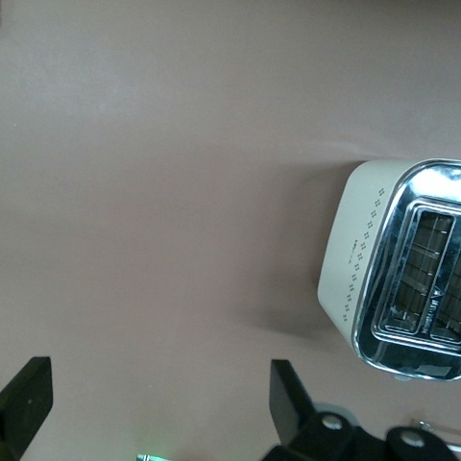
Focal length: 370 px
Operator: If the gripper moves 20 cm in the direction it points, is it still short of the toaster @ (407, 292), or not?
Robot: yes
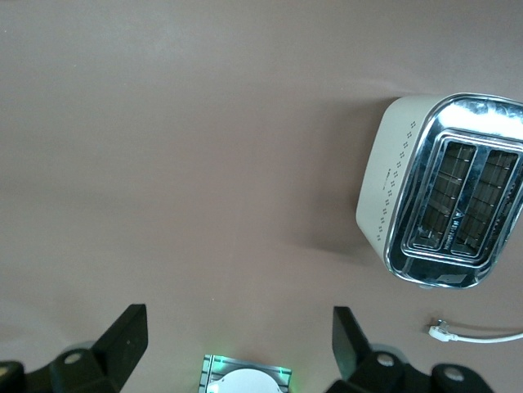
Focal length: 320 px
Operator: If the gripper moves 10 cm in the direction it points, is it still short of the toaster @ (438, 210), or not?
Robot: yes
